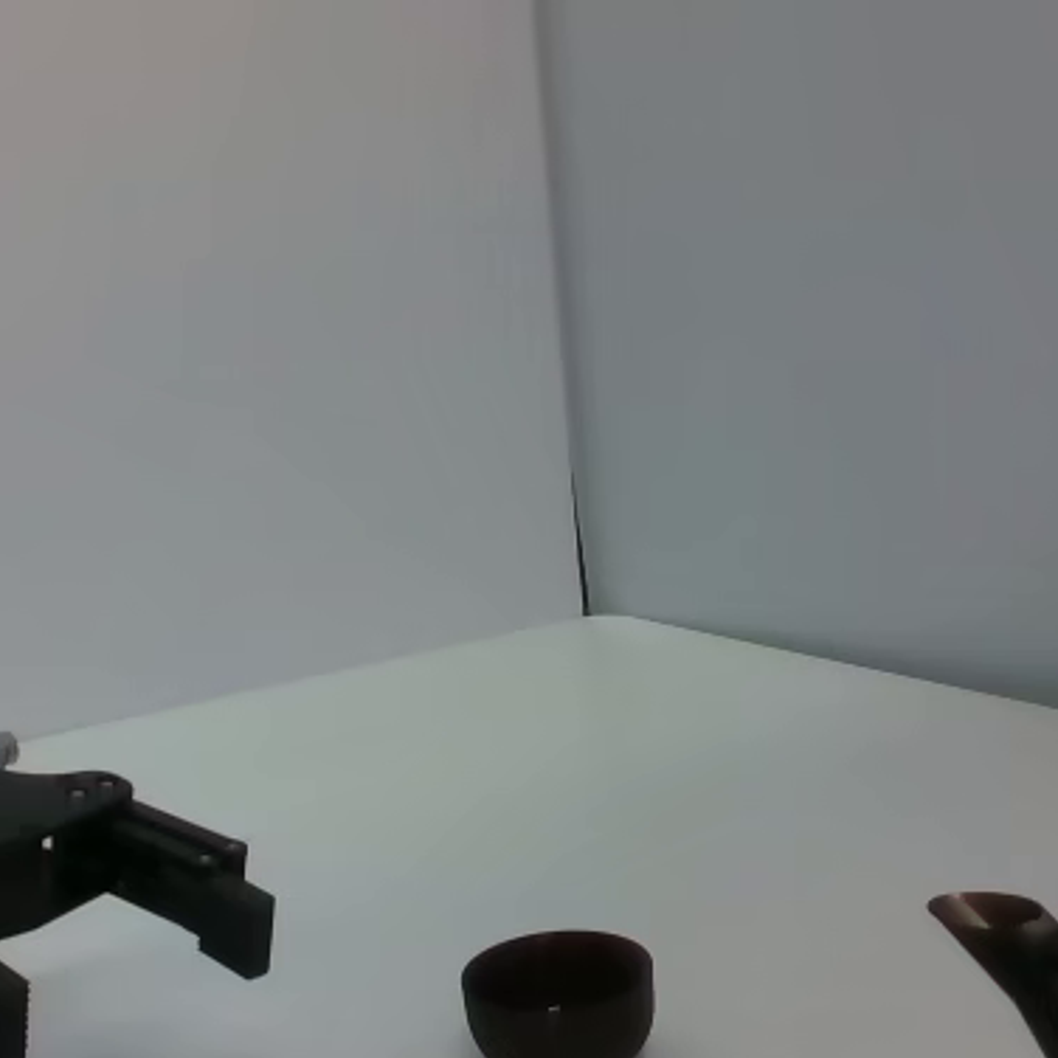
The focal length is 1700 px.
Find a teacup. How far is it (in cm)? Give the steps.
Pixel: (558, 1005)
Edges: (468, 1012), (654, 1012)
Apparent span = 654 − 468 = 186 px
Physical span ≈ 4.9 cm
Depth = focal length × physical span / apparent span = 1700 × 4.9 / 186 = 44.8 cm
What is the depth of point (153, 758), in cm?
82.8
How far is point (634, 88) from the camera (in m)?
0.898
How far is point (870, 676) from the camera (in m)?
0.820
